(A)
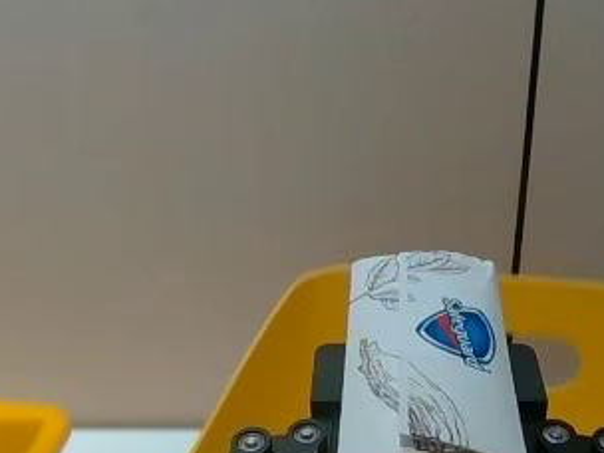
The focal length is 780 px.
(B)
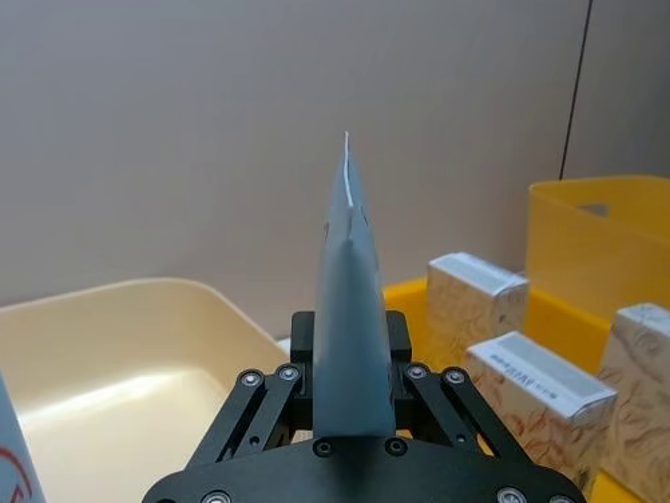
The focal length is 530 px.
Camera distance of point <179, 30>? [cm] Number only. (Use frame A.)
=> 37.5
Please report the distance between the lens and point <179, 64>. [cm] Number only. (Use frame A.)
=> 38.2
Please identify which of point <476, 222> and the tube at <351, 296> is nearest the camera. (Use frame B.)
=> tube at <351, 296>
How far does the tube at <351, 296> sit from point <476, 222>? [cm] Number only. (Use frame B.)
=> 45.5
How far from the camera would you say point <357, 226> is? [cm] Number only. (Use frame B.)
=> 13.7
